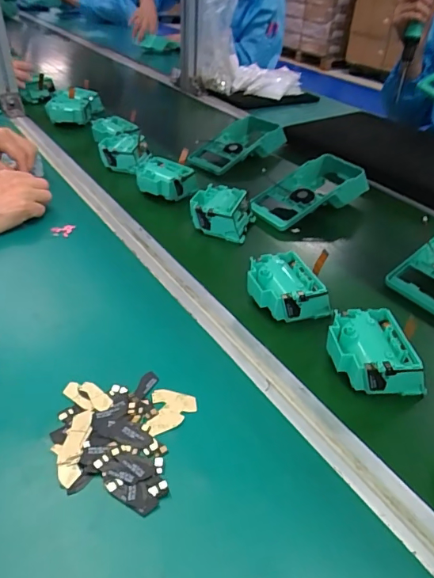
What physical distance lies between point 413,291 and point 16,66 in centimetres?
95.8

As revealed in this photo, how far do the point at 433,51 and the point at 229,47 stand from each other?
49.8cm

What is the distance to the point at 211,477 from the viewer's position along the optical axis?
319 mm

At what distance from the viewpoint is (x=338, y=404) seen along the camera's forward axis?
38.4cm

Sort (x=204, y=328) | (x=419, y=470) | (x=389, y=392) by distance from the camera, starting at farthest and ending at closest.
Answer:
(x=204, y=328), (x=389, y=392), (x=419, y=470)

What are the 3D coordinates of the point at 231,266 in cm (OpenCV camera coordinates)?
(2.0, -3.0, 59.6)

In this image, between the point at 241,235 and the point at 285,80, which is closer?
the point at 241,235

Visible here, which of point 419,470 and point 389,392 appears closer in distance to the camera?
point 419,470

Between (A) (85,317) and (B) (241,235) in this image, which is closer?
(A) (85,317)

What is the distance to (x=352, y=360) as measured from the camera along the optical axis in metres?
0.379

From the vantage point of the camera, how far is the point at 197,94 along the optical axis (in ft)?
3.888

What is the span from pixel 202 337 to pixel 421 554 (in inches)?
9.40

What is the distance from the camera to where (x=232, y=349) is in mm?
418

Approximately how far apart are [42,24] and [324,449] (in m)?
2.478

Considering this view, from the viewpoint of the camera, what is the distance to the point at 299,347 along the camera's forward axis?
1.427 ft

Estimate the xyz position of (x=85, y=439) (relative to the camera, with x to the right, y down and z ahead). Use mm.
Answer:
(-98, 112, 330)

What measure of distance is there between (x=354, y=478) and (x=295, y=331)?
0.529ft

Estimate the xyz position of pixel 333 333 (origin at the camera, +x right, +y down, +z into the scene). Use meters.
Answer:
(0.107, 0.041, 0.406)

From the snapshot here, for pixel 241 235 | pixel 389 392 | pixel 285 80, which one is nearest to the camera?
pixel 389 392

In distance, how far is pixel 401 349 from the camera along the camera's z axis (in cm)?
38.8

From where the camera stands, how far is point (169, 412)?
0.355 metres

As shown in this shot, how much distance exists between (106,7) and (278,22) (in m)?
0.984

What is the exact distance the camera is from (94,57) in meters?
1.616
